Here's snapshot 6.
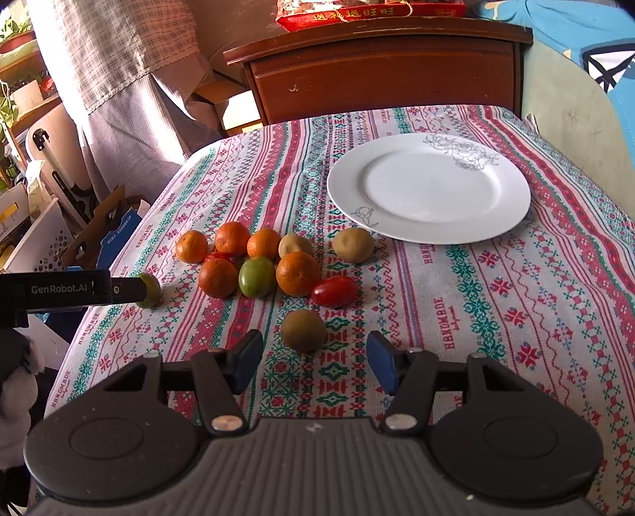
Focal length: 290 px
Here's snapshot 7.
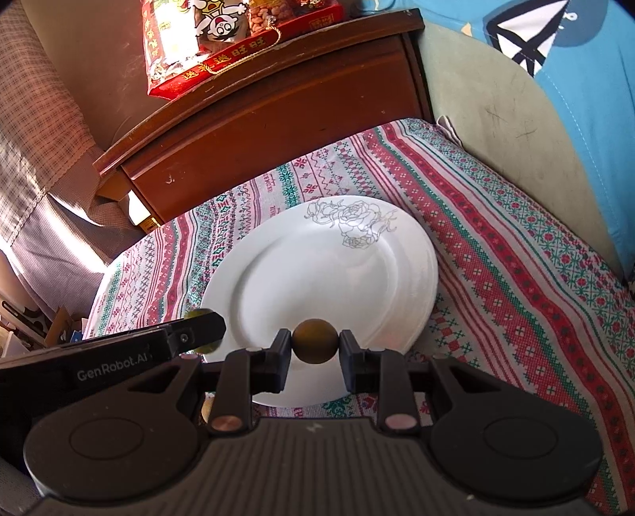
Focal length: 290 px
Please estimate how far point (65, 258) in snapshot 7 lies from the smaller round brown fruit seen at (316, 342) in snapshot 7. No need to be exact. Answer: approximately 65 cm
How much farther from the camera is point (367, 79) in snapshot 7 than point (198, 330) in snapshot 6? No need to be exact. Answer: 11 cm
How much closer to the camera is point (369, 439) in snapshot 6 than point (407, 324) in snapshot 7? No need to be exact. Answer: 13 cm
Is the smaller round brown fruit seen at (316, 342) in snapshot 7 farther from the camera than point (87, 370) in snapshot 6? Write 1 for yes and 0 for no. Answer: 0
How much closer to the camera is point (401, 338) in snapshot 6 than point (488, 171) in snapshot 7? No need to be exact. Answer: 8 cm
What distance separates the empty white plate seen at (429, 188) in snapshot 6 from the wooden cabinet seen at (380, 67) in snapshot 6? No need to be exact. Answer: approximately 25 cm
